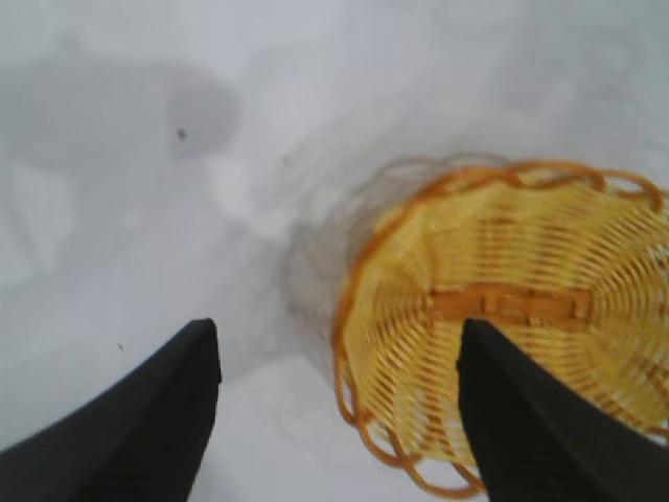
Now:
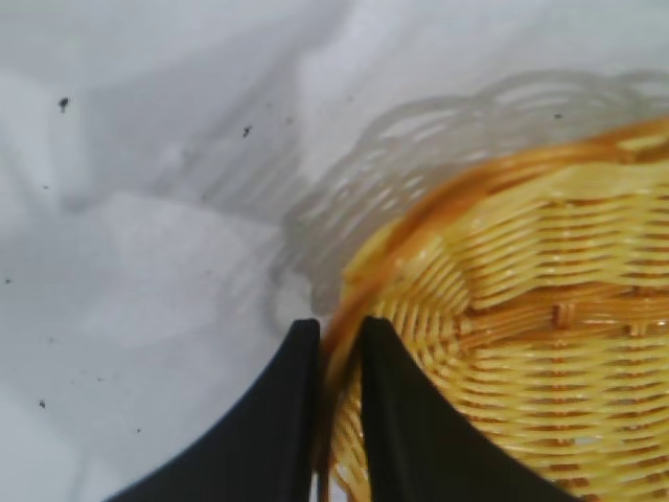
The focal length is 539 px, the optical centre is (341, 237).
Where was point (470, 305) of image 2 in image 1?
[431, 287]
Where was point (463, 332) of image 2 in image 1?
[427, 304]
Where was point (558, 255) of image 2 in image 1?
[483, 257]
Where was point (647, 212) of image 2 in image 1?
[532, 233]
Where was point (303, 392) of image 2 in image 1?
on the gripper
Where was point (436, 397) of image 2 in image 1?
on the gripper
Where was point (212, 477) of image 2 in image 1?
on the gripper
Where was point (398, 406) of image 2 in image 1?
on the gripper
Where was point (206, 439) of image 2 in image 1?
on the gripper
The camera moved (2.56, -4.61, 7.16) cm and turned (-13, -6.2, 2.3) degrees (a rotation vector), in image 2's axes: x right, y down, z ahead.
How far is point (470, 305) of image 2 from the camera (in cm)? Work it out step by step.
Match in image 1: (431, 287)
Lens distortion: small
With the camera's turn undone = (431, 287) rotated by (13, 6.2, -2.3) degrees = (493, 159)
Shift in y = 159 − 305 = -146 px
Pixels from centre = 159 − 237 = -78 px
Depth = (focal length × move down − pixels from centre × move ahead) ÷ shift = (539 × (-4.61) − (-78) × 7.16) ÷ (-146) = (-2484.79 − (-558.48)) ÷ (-146) = -1926.31 ÷ (-146) = 13.2 cm
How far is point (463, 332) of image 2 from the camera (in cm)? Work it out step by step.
Match in image 1: (427, 304)
Lens distortion: small
With the camera's turn undone = (427, 304) rotated by (13, 6.2, -2.3) degrees = (488, 176)
Shift in y = 176 − 332 = -156 px
Pixels from centre = 176 − 237 = -61 px
Depth = (focal length × move down − pixels from centre × move ahead) ÷ shift = (539 × (-4.61) − (-61) × 7.16) ÷ (-156) = (-2484.79 − (-436.76)) ÷ (-156) = -2048.03 ÷ (-156) = 13.1 cm
